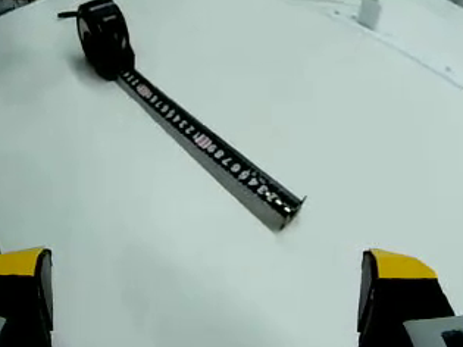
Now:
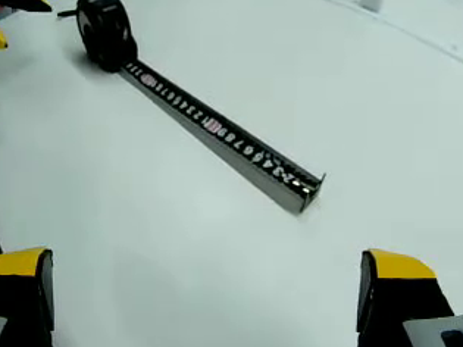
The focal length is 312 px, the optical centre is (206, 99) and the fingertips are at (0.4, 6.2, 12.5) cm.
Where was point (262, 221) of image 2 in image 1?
[245, 236]
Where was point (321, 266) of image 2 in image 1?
[298, 282]
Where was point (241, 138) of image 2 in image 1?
[230, 156]
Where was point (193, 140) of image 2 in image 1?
[183, 153]
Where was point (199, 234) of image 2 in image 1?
[185, 245]
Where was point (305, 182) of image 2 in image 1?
[286, 202]
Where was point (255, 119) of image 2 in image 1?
[244, 137]
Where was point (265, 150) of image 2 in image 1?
[251, 169]
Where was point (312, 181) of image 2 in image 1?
[293, 201]
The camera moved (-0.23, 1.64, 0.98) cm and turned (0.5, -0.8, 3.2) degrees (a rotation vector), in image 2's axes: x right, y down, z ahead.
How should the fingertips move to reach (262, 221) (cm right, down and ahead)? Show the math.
Match in image 1: (245, 236)
Lens distortion: too large to triangulate
Depth ≈ 20.0 cm
Right of the camera ≈ 3.8 cm
Down from the camera ≈ 8.4 cm
Offset = (right, down, depth) - fingertips = (3.8, 8.4, 20.0) - (0.4, 6.2, 12.5) = (3.4, 2.2, 7.5) cm
Between the fingers? no
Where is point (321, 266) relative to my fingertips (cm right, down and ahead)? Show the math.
Match in image 1: (298, 282)
Lens distortion: too large to triangulate
Depth ≈ 17.1 cm
Right of the camera ≈ 7.4 cm
Down from the camera ≈ 10.8 cm
Offset = (right, down, depth) - fingertips = (7.4, 10.8, 17.1) - (0.4, 6.2, 12.5) = (7.0, 4.6, 4.6) cm
Between the fingers? no
